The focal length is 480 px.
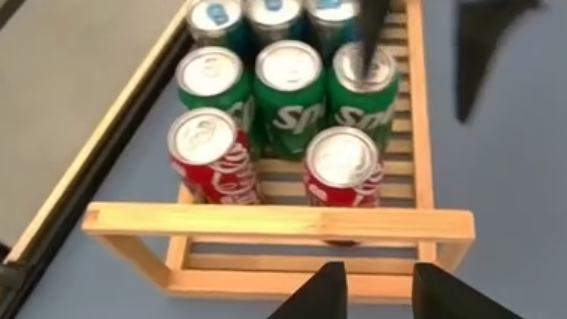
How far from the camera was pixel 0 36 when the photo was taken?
197.4 centimetres

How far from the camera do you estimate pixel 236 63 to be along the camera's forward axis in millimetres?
437

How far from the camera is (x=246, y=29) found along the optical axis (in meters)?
0.46

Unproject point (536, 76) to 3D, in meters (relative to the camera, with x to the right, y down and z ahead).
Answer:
(0.298, -0.098, 0.548)

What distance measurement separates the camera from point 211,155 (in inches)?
15.50

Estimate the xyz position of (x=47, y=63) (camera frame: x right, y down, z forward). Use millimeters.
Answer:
(-849, -344, 1873)

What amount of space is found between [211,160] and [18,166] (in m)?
1.48

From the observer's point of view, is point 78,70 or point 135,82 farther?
point 78,70

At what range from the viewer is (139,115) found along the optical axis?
0.57 metres

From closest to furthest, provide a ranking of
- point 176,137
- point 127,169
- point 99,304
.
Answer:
point 176,137
point 99,304
point 127,169

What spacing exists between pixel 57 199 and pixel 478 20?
0.44 meters

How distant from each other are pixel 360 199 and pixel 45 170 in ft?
4.88

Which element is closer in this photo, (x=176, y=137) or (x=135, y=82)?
(x=176, y=137)

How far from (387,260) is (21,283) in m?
0.34

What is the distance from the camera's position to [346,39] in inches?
17.71

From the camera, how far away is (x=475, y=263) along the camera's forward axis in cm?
44.3

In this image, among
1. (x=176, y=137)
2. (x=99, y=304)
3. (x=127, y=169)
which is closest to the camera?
(x=176, y=137)

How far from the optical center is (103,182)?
540 mm

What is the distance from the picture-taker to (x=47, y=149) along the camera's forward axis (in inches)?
65.60

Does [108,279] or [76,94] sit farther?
[76,94]

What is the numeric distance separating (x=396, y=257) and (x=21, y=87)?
5.745ft

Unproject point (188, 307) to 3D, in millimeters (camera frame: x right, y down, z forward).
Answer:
(-88, 139, 453)

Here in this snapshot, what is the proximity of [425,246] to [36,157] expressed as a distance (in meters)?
1.53
